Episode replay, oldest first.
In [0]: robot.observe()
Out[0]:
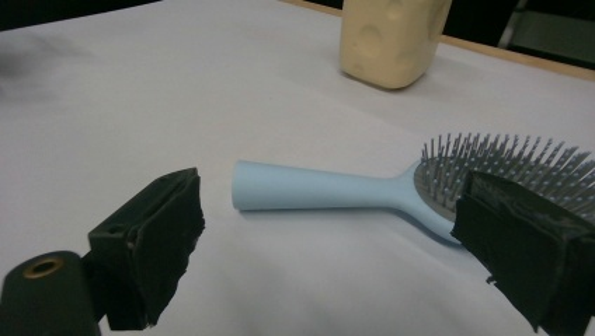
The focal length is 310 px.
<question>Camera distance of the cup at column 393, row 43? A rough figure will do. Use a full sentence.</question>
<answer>Along the camera's viewing axis, the cup at column 393, row 43 is 273 millimetres out.</answer>
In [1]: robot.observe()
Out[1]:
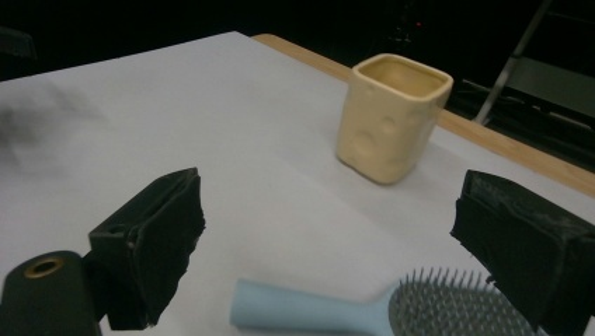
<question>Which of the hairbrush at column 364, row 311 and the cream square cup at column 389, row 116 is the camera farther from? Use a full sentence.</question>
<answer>Of the hairbrush at column 364, row 311 and the cream square cup at column 389, row 116, the one farther from the camera is the cream square cup.</answer>
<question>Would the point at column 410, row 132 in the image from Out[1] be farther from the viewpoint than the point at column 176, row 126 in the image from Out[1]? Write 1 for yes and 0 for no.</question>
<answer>0</answer>
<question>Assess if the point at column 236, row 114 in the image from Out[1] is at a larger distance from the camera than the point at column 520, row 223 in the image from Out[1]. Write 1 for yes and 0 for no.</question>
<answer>1</answer>
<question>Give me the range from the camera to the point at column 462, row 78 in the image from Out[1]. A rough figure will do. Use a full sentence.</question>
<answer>The scene depth at the point at column 462, row 78 in the image from Out[1] is 1751 millimetres.</answer>
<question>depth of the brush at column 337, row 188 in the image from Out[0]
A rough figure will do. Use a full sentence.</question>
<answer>The photo places the brush at column 337, row 188 in the image from Out[0] at a depth of 182 millimetres.</answer>
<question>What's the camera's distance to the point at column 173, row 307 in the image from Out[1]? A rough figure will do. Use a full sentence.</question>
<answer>The photo places the point at column 173, row 307 in the image from Out[1] at a depth of 221 millimetres.</answer>
